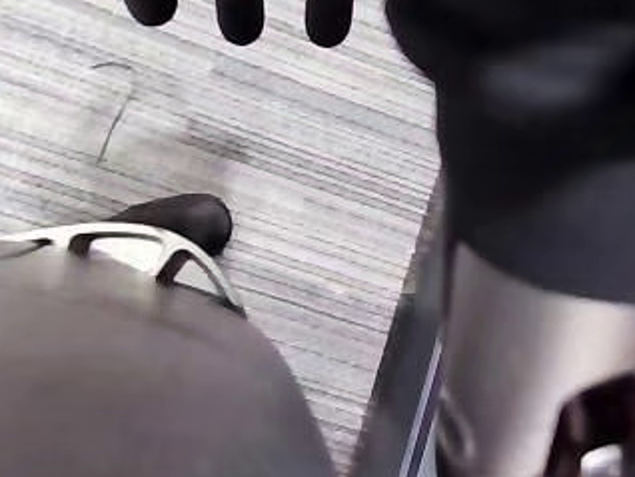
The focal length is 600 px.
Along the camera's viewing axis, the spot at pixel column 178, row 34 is 576 millimetres out.
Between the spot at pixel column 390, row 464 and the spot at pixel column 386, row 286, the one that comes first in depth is the spot at pixel column 390, row 464.
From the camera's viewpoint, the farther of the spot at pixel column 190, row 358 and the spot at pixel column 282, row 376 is the spot at pixel column 282, row 376.
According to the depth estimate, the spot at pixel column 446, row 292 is 85 millimetres from the camera.
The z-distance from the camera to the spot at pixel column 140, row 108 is 573 millimetres.
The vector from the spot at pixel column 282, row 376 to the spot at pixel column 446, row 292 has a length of 130 millimetres.
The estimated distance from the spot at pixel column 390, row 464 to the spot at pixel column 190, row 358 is 399 millimetres.
